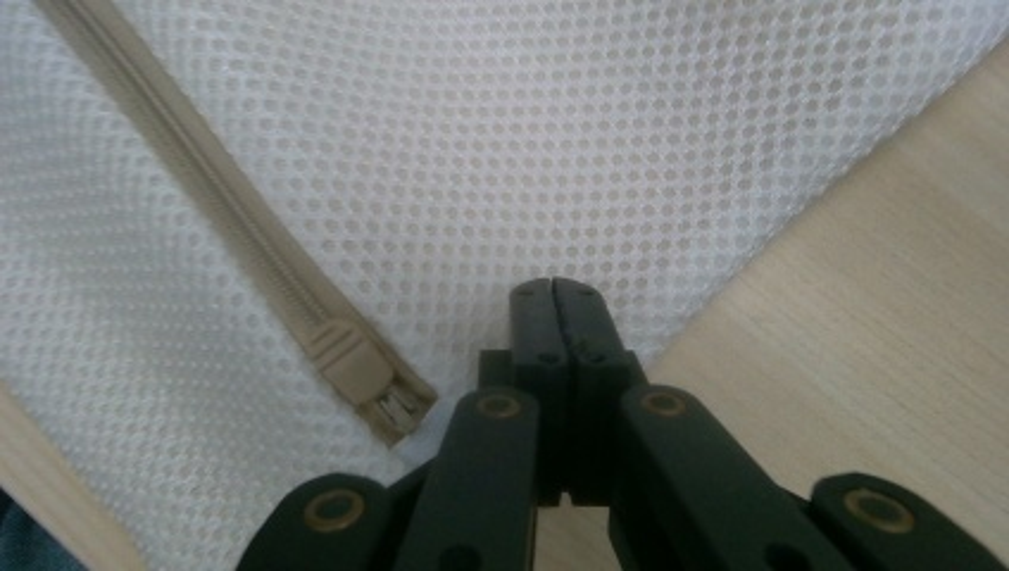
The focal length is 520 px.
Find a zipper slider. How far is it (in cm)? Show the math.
Pixel: (355, 367)
Opposite edges: (346, 398), (387, 357)
Size in pixels = √((387 - 346)² + (398 - 357)²) = 58 px
True size ≈ 1.0 cm
Distance = focal length × true size / size in pixels = 520 × 1.0 / 58 = 9.0 cm
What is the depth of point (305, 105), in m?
0.124
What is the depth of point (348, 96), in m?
0.126
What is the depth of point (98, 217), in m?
0.124
